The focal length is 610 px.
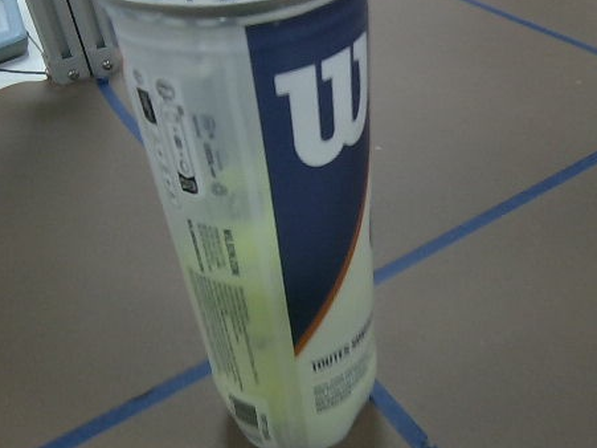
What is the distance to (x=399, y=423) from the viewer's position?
0.290m

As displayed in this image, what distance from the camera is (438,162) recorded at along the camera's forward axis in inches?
17.66

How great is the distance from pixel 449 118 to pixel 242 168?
13.39 inches

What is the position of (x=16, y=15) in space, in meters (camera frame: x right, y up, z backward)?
(-0.429, 0.318, -0.961)

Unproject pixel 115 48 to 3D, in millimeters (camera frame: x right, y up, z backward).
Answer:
(-174, 168, -599)

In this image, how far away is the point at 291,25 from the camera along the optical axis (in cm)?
16.5

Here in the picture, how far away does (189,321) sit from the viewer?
0.352 meters

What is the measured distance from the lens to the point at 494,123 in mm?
481

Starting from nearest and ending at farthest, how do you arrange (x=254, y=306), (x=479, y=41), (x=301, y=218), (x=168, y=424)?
(x=301, y=218) → (x=254, y=306) → (x=168, y=424) → (x=479, y=41)

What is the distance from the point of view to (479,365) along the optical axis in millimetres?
310

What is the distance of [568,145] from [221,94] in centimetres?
35.7

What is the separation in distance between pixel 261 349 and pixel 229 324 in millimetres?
16

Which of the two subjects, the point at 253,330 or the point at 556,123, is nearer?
the point at 253,330

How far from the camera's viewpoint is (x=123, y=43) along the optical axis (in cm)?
17.9

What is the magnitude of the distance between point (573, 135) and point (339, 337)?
309 millimetres

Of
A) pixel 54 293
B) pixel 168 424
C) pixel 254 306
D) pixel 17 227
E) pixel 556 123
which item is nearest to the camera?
pixel 254 306

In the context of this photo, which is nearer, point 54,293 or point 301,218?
point 301,218

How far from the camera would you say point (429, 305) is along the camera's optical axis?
0.344m

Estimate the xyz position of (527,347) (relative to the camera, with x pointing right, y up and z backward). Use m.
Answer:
(0.120, -0.065, -0.315)

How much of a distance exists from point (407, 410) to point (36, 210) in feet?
0.981

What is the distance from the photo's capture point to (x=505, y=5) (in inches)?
25.86

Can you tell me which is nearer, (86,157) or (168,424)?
(168,424)

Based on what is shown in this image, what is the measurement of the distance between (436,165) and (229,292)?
0.263m
